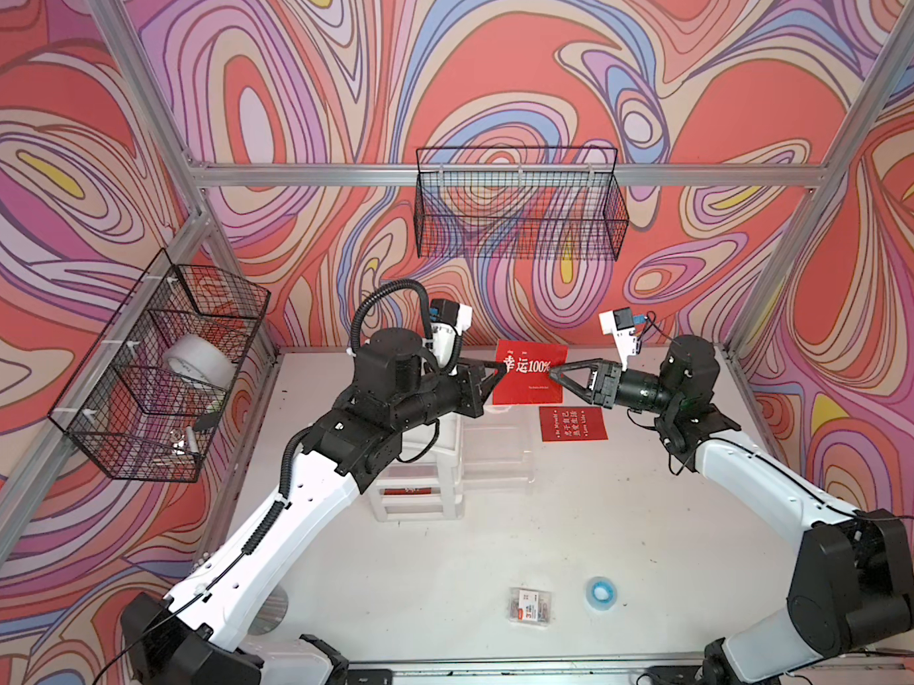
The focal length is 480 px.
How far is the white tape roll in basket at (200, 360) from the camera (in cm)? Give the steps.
Actual size ≈ 11.7 cm
Opposite edges: (165, 346), (234, 373)
Size in the image = √((234 - 165)² + (373 - 346)²) = 74 px
Distance from the camera = focal length × actual size / size in the image = 480 × 11.7 / 74 = 75.9 cm
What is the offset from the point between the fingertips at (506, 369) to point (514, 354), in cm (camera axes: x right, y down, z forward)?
1.2, -2.2, 0.7
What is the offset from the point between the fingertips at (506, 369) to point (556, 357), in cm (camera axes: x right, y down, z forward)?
8.2, -2.3, 7.6
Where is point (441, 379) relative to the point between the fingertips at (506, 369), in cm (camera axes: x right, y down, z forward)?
-8.5, 1.7, -8.3
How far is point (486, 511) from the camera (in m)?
0.945
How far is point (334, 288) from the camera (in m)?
1.130
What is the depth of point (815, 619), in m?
0.466
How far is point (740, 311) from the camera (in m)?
1.192
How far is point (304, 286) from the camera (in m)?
1.124
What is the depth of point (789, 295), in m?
1.052
